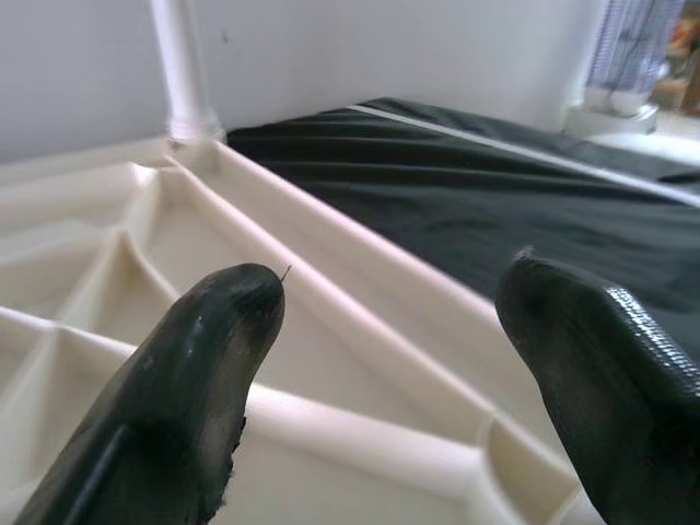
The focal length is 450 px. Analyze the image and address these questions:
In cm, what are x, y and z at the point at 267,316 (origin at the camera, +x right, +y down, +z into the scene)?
(-1.7, 1.0, 8.8)

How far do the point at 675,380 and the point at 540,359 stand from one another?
1.06 inches

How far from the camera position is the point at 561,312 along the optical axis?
76 mm

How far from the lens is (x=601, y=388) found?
67 millimetres

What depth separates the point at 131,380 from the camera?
5.9 centimetres

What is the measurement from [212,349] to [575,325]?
0.191 ft

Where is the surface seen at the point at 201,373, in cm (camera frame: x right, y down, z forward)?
(-2.2, 1.6, 6.4)

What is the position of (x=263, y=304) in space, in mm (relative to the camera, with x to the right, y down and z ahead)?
(-17, 8, 84)

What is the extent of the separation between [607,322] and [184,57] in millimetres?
498

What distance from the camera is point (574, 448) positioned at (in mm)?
73

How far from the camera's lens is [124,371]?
0.063 m

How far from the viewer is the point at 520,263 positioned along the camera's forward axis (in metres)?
0.094

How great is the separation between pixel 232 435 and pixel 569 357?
6.0 cm

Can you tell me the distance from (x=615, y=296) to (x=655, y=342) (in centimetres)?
1.0

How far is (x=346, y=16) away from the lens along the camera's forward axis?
78.5 cm

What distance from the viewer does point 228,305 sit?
7.3 cm

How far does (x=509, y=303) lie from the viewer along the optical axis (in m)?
0.092
